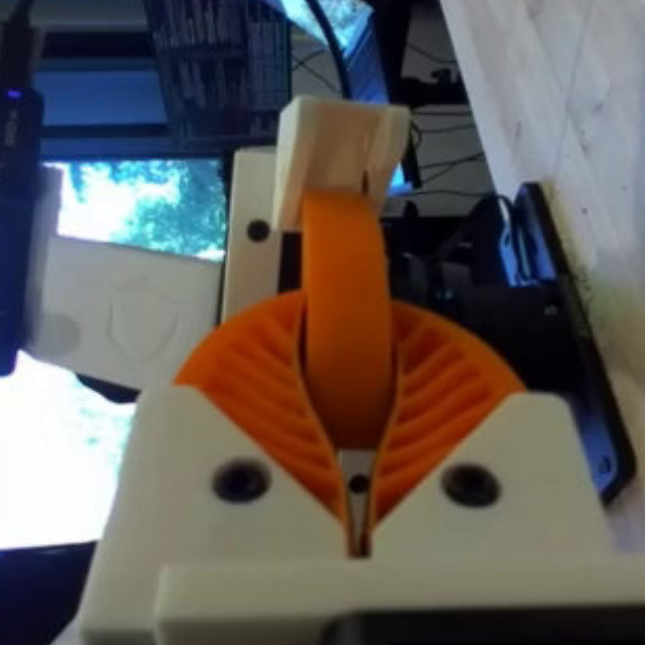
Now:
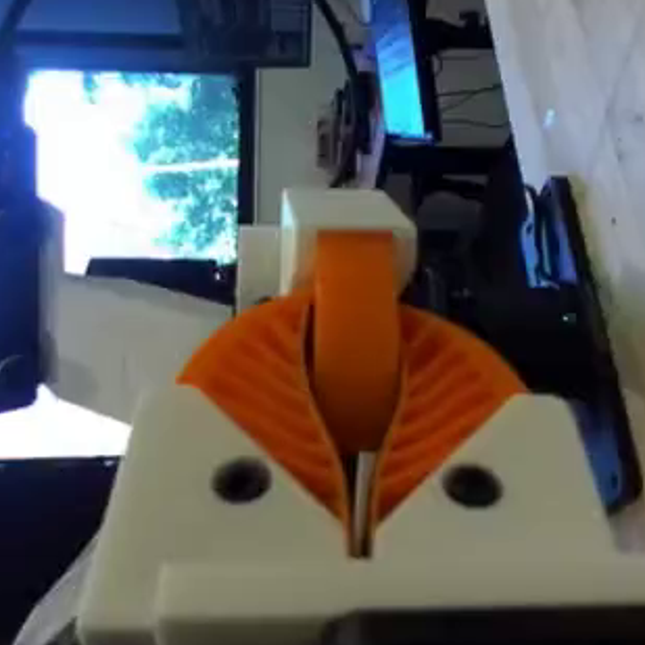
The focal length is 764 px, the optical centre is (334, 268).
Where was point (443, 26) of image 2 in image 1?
[417, 83]
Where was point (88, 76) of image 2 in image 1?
[77, 174]
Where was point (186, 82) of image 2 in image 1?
[174, 177]
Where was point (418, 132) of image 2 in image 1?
[398, 182]
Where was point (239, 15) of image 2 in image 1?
[221, 95]
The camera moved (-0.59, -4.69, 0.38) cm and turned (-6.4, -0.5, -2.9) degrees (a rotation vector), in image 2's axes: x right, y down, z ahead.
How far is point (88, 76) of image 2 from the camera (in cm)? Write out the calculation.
Match in image 1: (77, 174)
Lens distortion: small
With the camera's turn undone = (77, 174) rotated by (6.4, 0.5, 2.9) degrees = (86, 73)
Shift in y = 73 - 76 = -3 px, too small to triangulate
Depth ≈ 313.3 cm
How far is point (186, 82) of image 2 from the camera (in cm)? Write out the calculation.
Match in image 1: (174, 177)
Lens distortion: small
With the camera's turn undone = (174, 177) rotated by (6.4, 0.5, 2.9) degrees = (185, 81)
Shift in x = 185 - 186 = -1 px, too small to triangulate
Depth ≈ 316.1 cm
